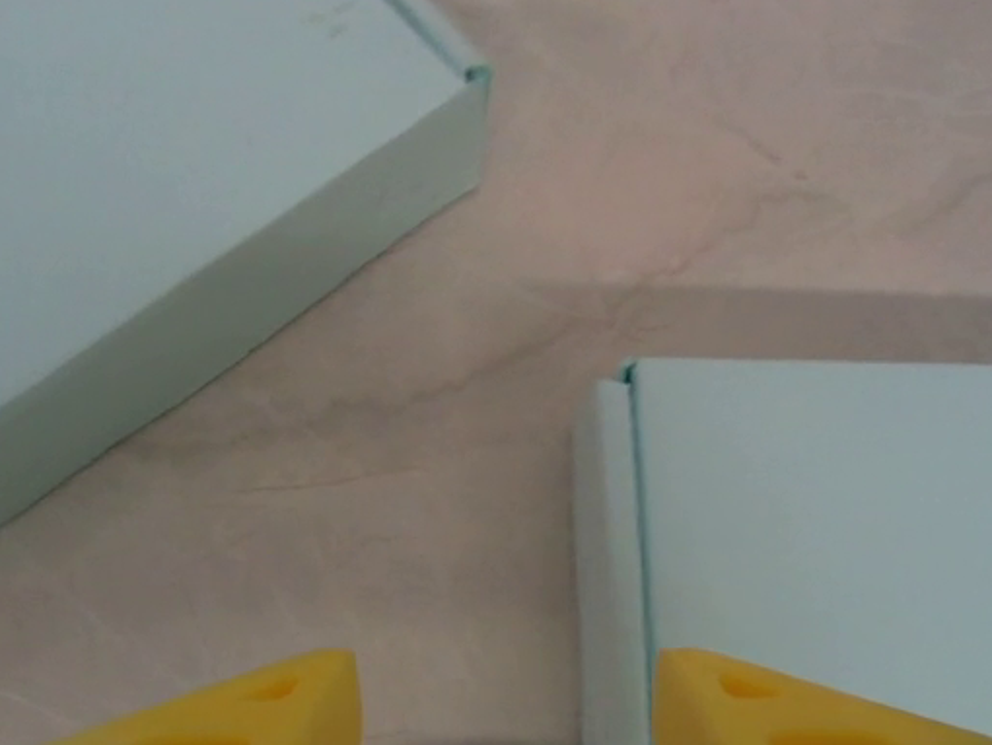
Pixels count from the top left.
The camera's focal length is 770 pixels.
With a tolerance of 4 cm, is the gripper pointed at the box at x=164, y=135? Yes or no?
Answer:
no
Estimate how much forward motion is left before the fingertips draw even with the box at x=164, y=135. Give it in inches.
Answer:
3.5
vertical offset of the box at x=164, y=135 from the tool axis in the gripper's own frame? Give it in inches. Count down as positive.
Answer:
-2.1
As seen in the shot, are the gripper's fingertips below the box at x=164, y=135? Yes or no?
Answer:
yes
